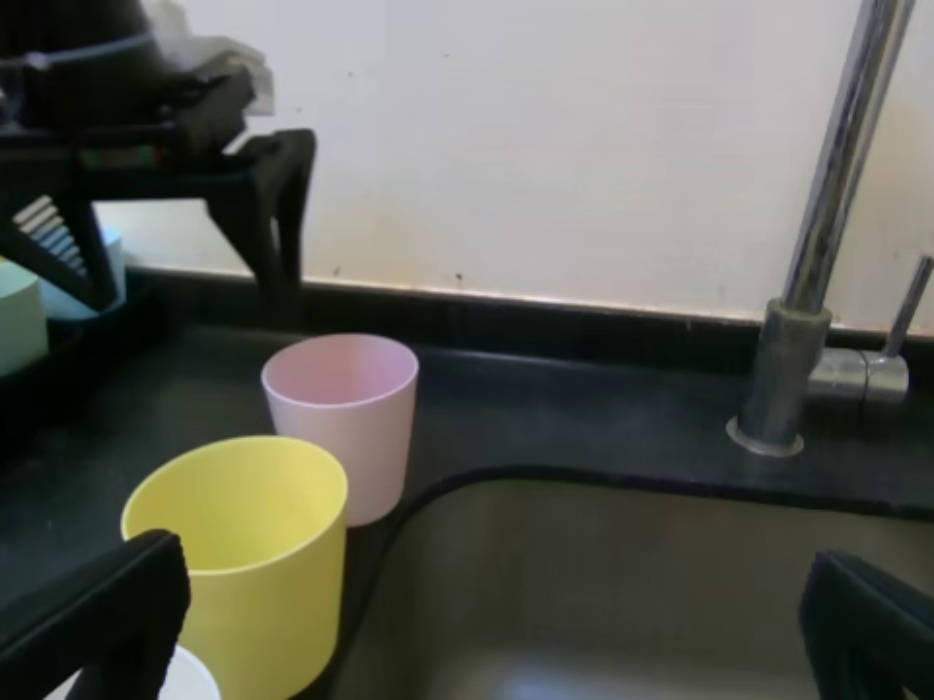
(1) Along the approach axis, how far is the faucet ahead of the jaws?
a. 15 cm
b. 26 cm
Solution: b. 26 cm
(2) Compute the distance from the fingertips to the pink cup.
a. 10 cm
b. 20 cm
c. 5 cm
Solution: b. 20 cm
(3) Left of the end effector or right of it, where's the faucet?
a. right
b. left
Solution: a. right
